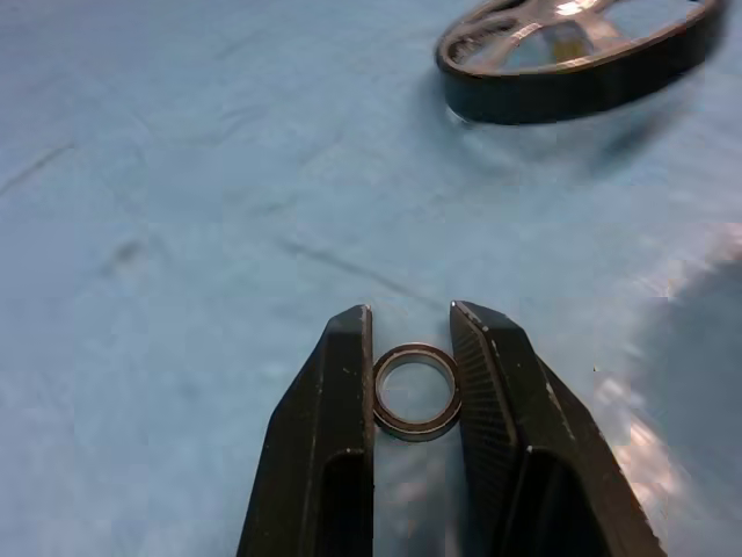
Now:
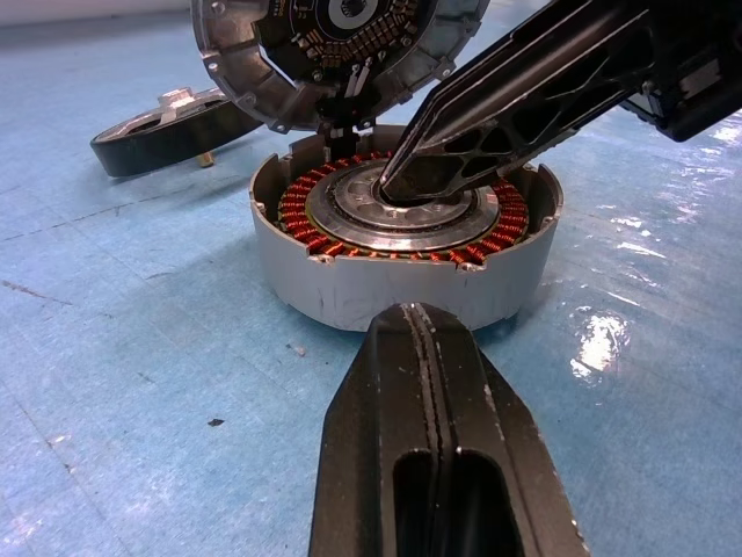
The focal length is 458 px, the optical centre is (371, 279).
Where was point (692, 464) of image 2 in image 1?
out of view
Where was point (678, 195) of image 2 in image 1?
out of view
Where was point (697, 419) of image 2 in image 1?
out of view
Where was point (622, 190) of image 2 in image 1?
out of view
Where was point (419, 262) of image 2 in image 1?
out of view
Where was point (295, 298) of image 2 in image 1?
out of view
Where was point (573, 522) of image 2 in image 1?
on the gripper
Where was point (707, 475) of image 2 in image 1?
out of view
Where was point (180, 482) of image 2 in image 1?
out of view
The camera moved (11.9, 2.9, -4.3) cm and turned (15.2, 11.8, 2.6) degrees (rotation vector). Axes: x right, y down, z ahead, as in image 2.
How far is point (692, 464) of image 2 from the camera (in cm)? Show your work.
Match in image 1: out of view, so can't triangulate
Depth by eye ≈ 10.4 cm
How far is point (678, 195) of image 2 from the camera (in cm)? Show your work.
Match in image 1: out of view, so can't triangulate
Depth by eye ≈ 20.9 cm
